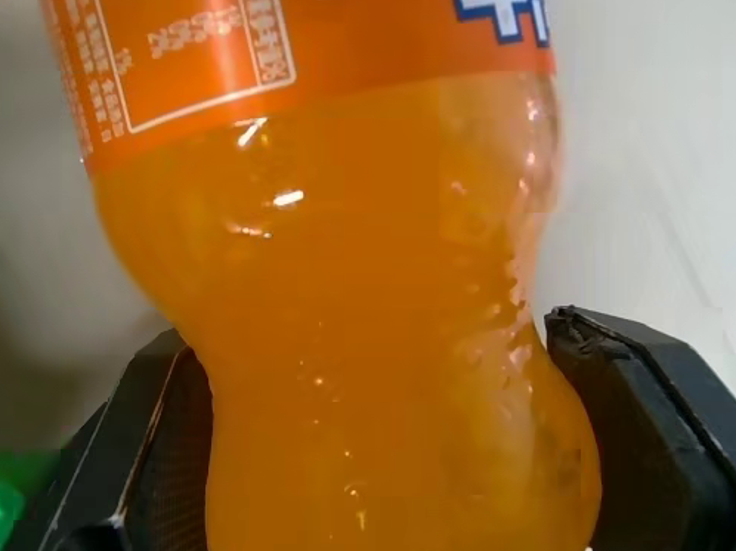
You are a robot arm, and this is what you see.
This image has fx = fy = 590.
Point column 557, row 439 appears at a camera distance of 6.8 cm.
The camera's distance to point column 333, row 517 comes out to 6.4 cm.
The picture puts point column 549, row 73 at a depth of 7.0 cm.
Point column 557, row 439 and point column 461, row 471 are 1.3 cm apart.
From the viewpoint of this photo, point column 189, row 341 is 6.9 cm away.
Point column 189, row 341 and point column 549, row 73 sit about 5.3 cm from each other.
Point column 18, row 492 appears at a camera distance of 7.0 cm.
